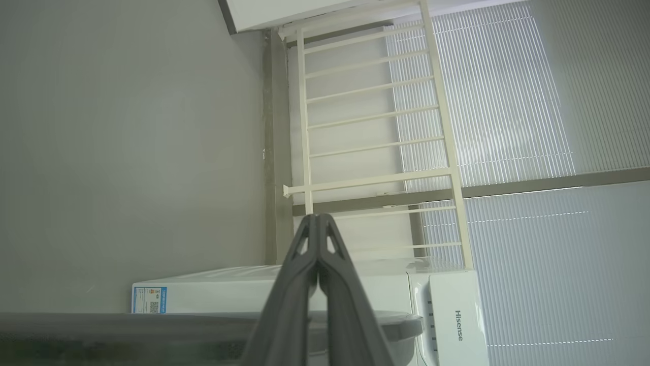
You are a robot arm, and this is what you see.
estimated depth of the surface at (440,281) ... 0.467 meters
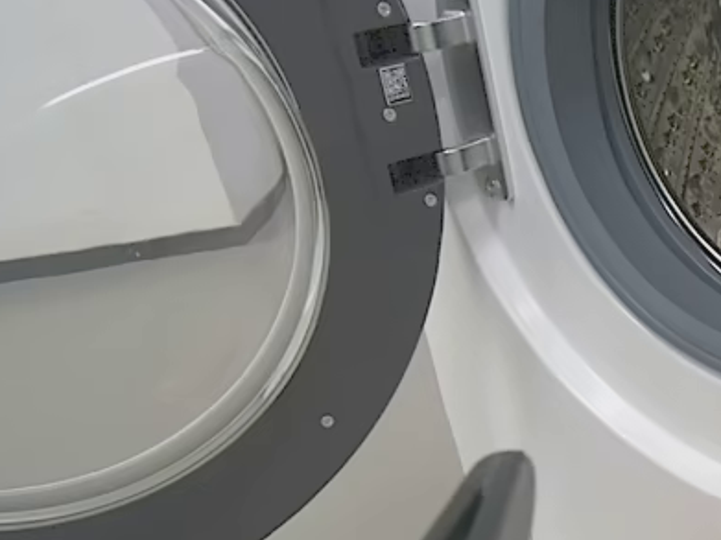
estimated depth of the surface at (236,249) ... 0.524 meters
